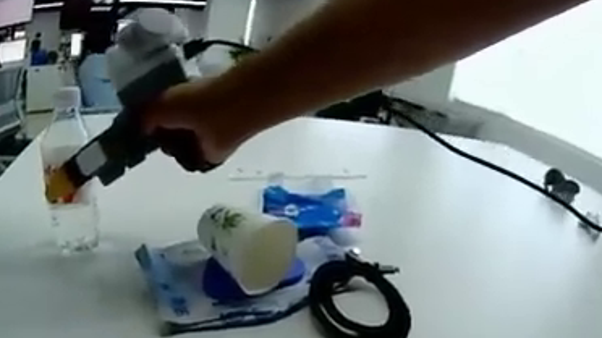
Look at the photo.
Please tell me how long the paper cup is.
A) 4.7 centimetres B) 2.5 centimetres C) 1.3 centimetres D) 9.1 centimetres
D) 9.1 centimetres

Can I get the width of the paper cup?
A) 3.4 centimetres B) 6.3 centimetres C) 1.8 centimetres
B) 6.3 centimetres

